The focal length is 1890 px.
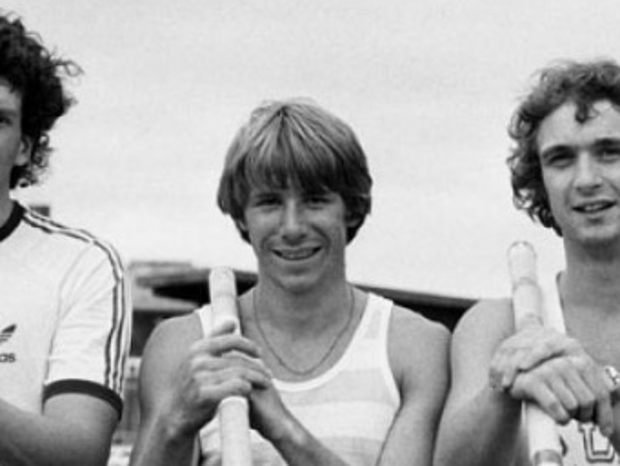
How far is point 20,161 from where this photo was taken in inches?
153

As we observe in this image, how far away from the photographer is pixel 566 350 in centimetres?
313

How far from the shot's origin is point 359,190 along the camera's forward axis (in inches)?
143

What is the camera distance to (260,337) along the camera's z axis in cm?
371

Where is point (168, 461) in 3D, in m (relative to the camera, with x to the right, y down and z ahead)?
(-0.25, 0.41, 3.43)

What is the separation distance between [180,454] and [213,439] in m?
0.20

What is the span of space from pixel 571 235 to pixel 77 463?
3.29 ft

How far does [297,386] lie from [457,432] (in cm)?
38

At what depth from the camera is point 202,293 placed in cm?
2262

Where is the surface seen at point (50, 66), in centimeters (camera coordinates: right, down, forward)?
(-51, -33, 383)

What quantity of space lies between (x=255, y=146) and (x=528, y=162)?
1.76 ft

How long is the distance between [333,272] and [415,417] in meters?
0.33

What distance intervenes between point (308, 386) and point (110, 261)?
1.64 ft

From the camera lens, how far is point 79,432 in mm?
3495

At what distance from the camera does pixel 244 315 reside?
12.4ft

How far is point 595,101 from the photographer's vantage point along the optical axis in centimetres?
358

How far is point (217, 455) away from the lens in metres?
3.59

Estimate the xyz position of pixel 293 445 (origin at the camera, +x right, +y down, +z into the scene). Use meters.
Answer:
(-0.03, 0.37, 3.31)
